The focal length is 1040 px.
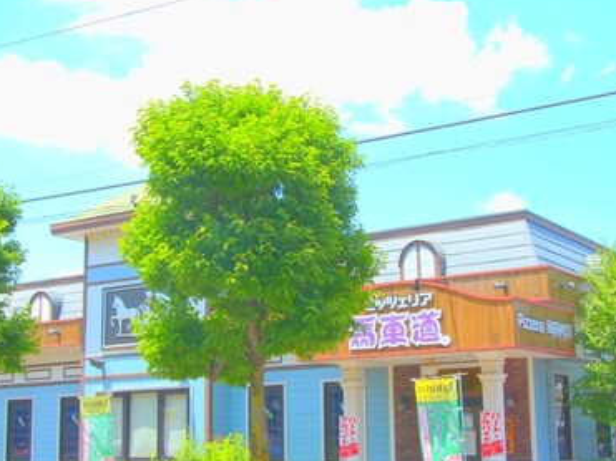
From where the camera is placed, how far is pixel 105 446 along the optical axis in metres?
19.7

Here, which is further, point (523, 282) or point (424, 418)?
point (523, 282)

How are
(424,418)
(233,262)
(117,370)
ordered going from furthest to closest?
(117,370) → (424,418) → (233,262)

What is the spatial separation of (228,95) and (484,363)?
7690 mm

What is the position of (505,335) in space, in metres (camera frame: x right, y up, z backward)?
(3.44, -1.84, -18.02)

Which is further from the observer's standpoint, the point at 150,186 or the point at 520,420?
the point at 520,420

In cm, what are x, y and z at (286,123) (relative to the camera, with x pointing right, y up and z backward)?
(-27, 137, -1350)

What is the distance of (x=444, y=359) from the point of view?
19649 millimetres

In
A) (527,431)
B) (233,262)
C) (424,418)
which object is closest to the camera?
(233,262)

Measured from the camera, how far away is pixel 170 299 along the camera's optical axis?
1425 centimetres

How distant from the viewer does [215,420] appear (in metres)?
23.7

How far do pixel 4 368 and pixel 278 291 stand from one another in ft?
27.6

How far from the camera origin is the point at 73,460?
26.2 metres

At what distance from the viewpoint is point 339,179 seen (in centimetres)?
1403

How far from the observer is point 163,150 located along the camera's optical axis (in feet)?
43.6

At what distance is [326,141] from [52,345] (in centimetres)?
1561

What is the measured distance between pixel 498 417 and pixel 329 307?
19.5 ft

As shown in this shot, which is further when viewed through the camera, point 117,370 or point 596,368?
point 117,370

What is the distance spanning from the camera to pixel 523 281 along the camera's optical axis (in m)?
20.2

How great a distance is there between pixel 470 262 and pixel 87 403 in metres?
8.23

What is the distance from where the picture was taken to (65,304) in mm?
29673

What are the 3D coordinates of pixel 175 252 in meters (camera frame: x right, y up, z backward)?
(-1.67, -0.29, -13.17)

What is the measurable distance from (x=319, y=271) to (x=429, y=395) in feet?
13.1
